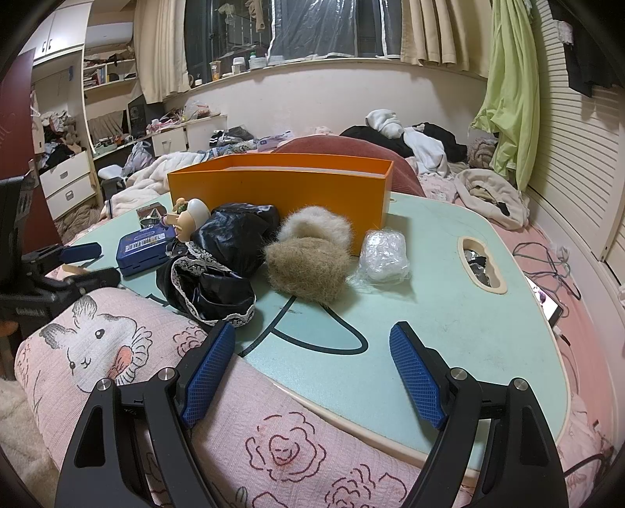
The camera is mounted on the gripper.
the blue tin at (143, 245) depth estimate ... 7.1in
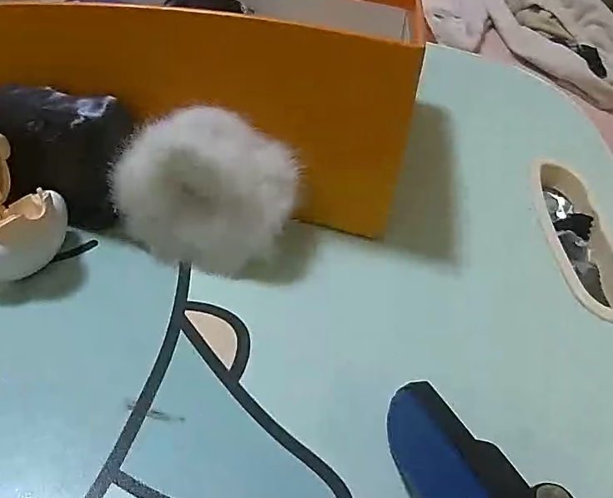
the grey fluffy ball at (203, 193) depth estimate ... 5.5in
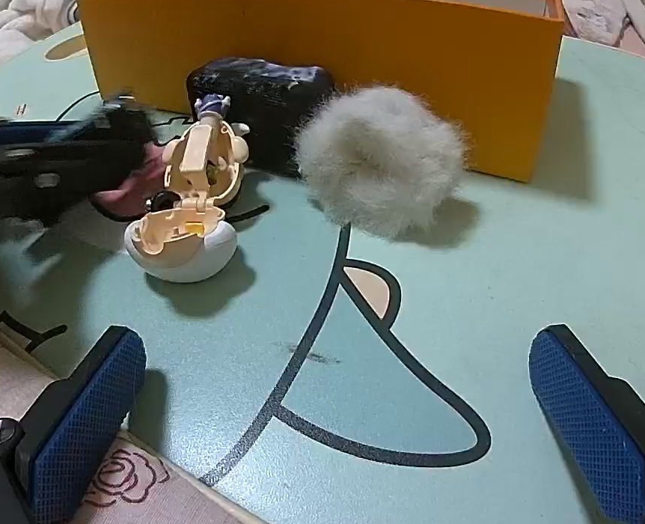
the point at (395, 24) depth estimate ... 5.6in
